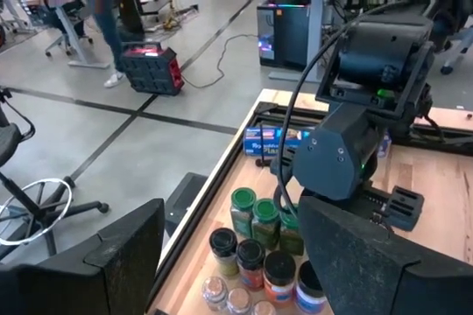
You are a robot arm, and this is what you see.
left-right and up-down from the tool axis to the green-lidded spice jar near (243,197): right 5.8 centimeters, down 17.6 centimeters
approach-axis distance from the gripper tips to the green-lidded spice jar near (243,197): 34.8 centimeters
